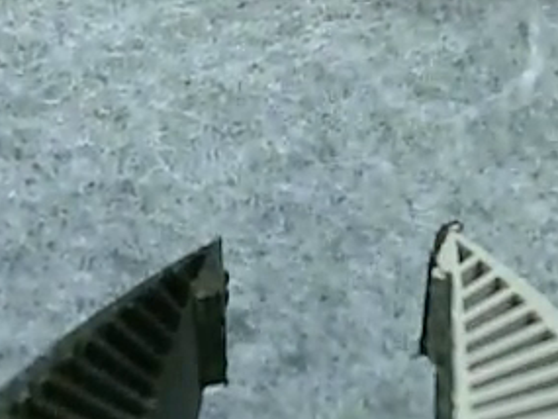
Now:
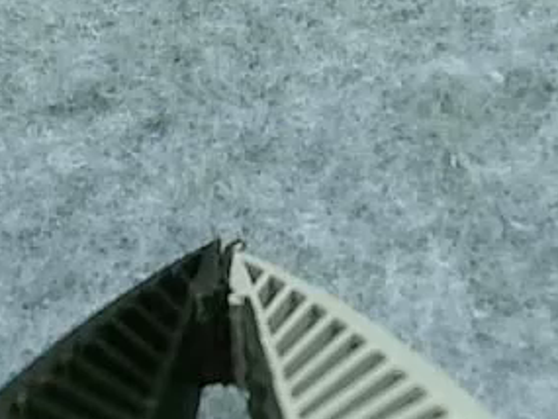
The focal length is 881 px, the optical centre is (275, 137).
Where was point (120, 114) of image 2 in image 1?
[259, 342]
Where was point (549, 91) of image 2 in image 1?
out of view
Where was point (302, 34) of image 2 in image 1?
hidden
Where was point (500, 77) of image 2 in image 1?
out of view
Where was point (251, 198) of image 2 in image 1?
out of view
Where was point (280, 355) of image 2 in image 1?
on the gripper
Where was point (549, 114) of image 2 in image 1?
out of view
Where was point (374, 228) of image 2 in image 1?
out of view
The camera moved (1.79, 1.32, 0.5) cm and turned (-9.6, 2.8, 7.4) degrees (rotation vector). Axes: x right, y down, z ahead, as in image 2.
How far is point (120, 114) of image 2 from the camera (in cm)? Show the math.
Match in image 1: (259, 342)
Lens distortion: small
Corrected for the turn = (259, 342) rotated by (9.6, -2.8, -7.4) degrees = (233, 195)
Shift in x = 233 - 120 = 113 px
Pixels from centre = 233 - 275 = -42 px
Depth = (focal length * move right - pixels from centre * move ahead) / shift = (881 * 1.79 - (-42) * 0.5) / 113 = (1576.99 - (-21)) / 113 = 1597.99 / 113 = 14.1 cm
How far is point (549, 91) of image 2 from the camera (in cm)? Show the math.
Match in image 1: out of view, so can't triangulate
Depth ~ 13.6 cm
